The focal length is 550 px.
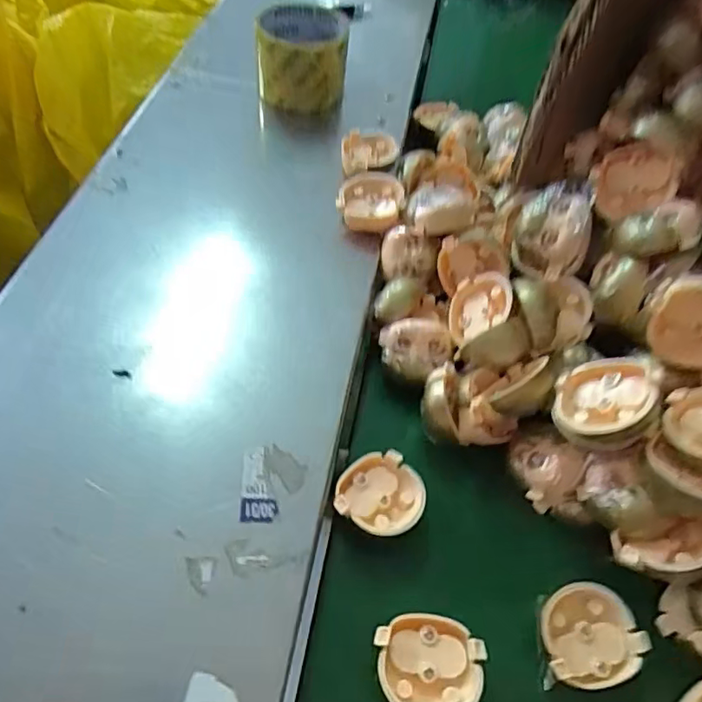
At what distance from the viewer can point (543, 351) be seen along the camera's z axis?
34.8 centimetres

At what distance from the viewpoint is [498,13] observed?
799 mm

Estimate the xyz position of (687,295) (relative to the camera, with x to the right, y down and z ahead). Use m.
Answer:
(0.179, -0.029, 0.305)

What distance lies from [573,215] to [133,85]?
0.61m

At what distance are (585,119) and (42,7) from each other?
2.662 feet

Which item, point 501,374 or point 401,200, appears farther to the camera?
point 401,200

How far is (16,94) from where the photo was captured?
722mm

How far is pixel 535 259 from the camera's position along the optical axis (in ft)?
1.23

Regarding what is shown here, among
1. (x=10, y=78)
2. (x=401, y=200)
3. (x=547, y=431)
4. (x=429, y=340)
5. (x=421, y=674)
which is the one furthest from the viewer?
(x=10, y=78)

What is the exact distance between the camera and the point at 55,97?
2.412ft

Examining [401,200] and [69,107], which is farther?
[69,107]

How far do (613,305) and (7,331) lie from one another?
55.6 cm

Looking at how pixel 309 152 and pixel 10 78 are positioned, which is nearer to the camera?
pixel 309 152

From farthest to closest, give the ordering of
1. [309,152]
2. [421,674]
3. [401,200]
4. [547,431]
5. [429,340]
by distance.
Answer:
[309,152], [401,200], [429,340], [547,431], [421,674]

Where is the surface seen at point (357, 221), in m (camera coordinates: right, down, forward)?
(0.004, -0.097, 0.420)

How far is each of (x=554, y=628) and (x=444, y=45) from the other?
81.8cm

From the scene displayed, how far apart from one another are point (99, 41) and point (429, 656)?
0.82m

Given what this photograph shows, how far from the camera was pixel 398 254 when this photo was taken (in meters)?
0.41

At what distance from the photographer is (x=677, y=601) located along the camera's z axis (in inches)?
11.69

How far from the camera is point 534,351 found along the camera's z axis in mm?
342

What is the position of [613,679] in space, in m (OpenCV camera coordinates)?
(0.128, 0.161, 0.270)

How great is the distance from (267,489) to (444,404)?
0.380 ft
